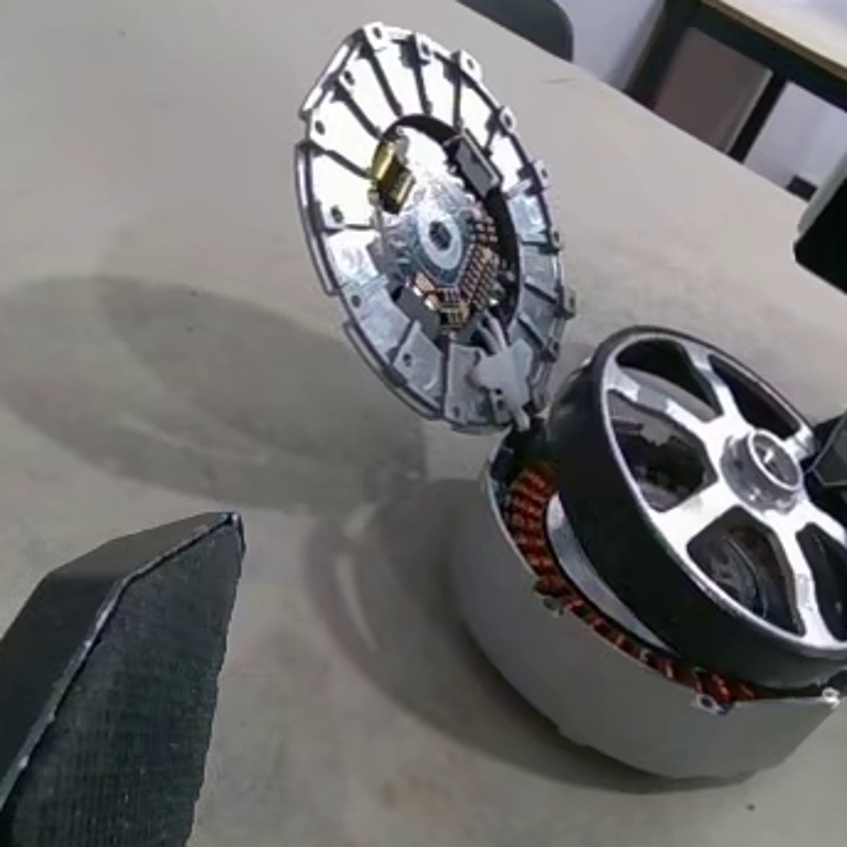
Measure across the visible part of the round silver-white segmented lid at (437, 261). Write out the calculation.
Real size ≈ 7.9 cm
Edge pixels: (382, 26), (478, 431)
Apparent size = √((478 - 382)² + (431 - 26)²) = 416 px
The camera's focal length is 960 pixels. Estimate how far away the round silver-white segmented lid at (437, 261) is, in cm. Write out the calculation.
Depth = focal length × real size / apparent size = 960 × 7.9 / 416 = 18.2 cm
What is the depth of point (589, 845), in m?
0.170
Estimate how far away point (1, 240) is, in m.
0.244
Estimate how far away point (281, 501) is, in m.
0.210
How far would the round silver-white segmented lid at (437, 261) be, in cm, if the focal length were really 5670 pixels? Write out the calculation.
Depth = focal length × real size / apparent size = 5670 × 7.9 / 416 = 107.7 cm
